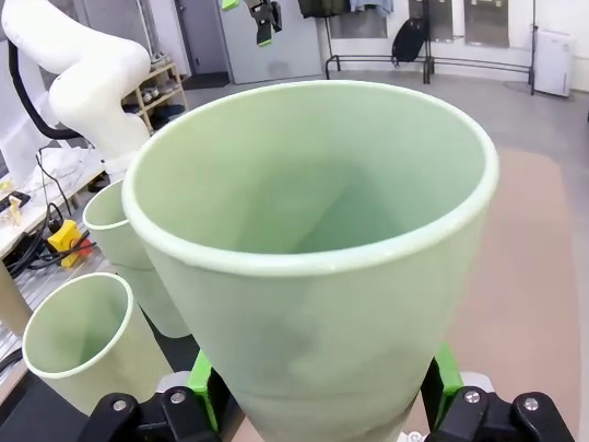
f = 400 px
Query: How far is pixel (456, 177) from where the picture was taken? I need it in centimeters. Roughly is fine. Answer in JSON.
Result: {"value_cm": 9}
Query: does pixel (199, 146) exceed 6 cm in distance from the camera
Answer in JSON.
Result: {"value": true}
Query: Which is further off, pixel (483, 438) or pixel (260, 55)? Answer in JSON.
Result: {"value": "pixel (260, 55)"}
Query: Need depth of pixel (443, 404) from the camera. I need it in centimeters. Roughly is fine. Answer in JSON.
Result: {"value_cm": 10}
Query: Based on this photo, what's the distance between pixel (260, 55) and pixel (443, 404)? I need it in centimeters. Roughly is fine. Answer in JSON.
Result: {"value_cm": 444}
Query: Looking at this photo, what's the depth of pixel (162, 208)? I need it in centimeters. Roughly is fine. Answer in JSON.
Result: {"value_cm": 9}
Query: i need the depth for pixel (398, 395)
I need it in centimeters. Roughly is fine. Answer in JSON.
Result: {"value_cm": 9}
